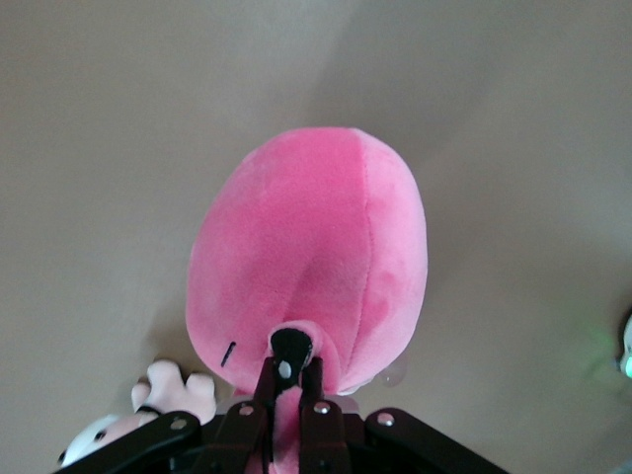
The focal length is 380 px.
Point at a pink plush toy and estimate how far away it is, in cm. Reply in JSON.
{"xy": [310, 246], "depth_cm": 16.6}
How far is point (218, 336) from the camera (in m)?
0.17
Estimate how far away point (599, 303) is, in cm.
52.0
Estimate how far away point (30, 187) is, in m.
0.43
